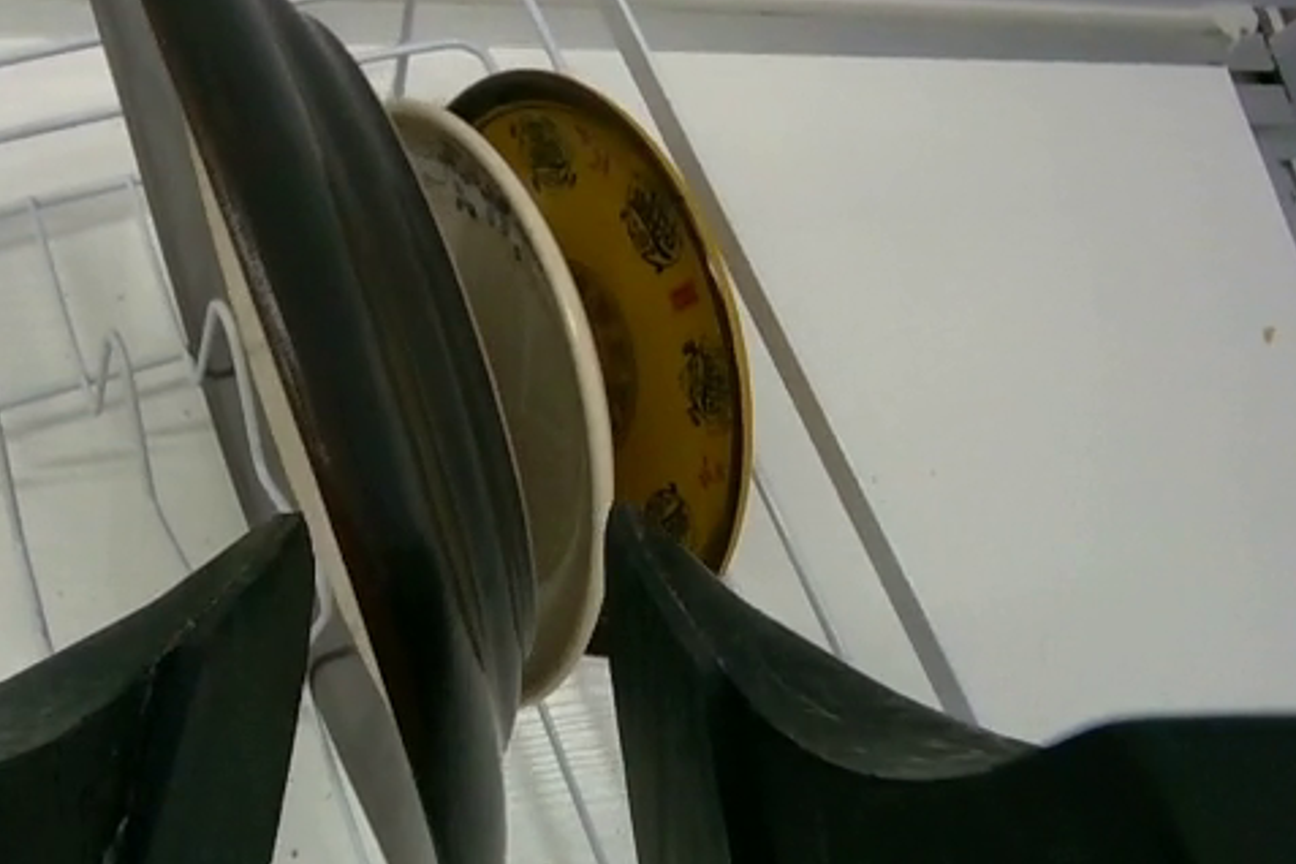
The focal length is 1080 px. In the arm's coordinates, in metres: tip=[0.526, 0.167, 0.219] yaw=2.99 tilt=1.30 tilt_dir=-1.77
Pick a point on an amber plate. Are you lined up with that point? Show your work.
Amber plate: pixel (667, 324)
Where the gripper would land if lowered straight down: (456, 537)
Error right in the image ≈ 0.056 m
Error up in the image ≈ 0.070 m
Image right, in the arm's axes = (cos(yaw), sin(yaw)) = (cos(2.99), sin(2.99)) = (-0.989, 0.151)
Image up, in the arm's axes = (-sin(yaw), cos(yaw)) = (-0.151, -0.989)
Move = error right · image right + error up · image up = 0.056 · (-0.989, 0.151) + 0.070 · (-0.151, -0.989) = (-0.066, -0.061) m
Target = tip + move = (0.526, 0.167) + (-0.066, -0.061) = (0.460, 0.106) m
Distance to move = √((-0.066)² + (-0.061)²) = 0.090 m
Lined up (within 0.02 m)? 0.090 ≥ 0.02, so no
